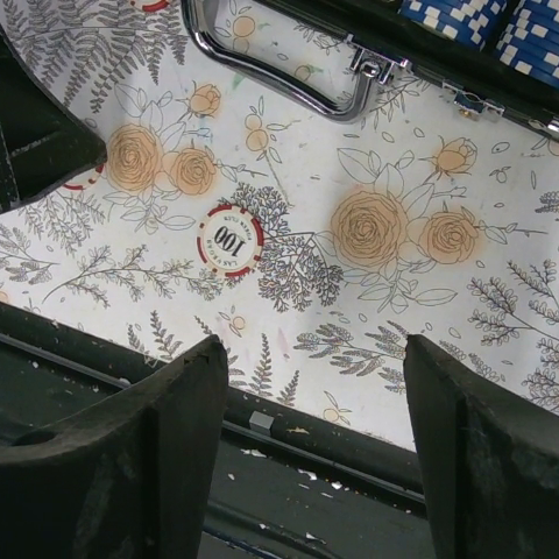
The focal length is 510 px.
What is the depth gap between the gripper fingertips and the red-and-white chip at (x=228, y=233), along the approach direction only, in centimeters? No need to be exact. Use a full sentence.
The along-axis distance from the fingertips to the red-and-white chip at (x=228, y=233) works out to 12cm.

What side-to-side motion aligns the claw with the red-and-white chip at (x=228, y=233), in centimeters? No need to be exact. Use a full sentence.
The arm's lateral step to align the jaws with the red-and-white chip at (x=228, y=233) is 5cm left.

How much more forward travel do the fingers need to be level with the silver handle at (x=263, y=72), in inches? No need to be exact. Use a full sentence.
For the fingertips to be even with the silver handle at (x=263, y=72), the arm must advance 7in.

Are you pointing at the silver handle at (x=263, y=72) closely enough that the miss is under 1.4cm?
No

